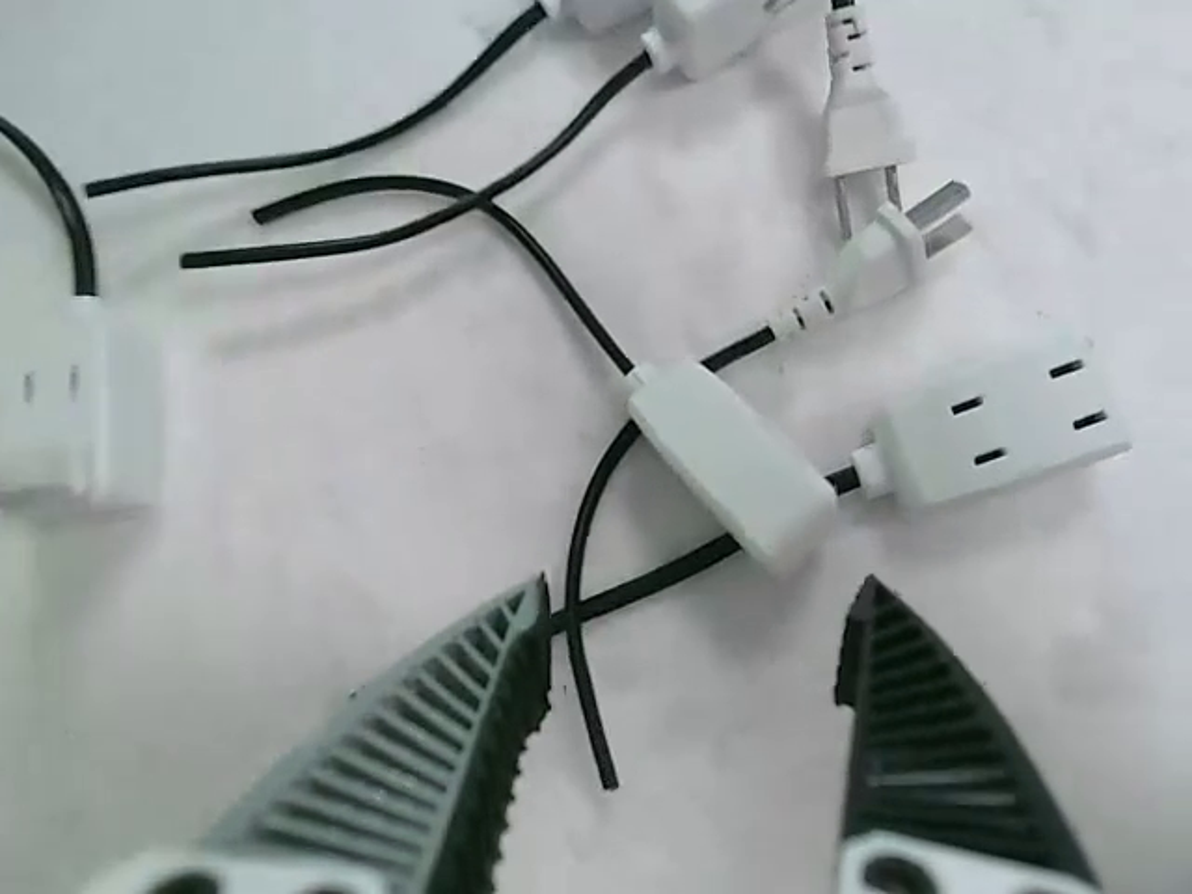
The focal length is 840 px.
Query: How far should the jaws open to grab the oblong white fitting at (x=731, y=459)?
Result: 23 millimeters
Query: Figure out the length of the oblong white fitting at (x=731, y=459).
Result: 54 millimeters
Query: How far is the oblong white fitting at (x=731, y=459) from where the picture was taken?
Result: 186 millimeters
Query: How far do you reckon the oblong white fitting at (x=731, y=459) is from the outlet socket at (x=1004, y=425)?
Result: 59 millimeters
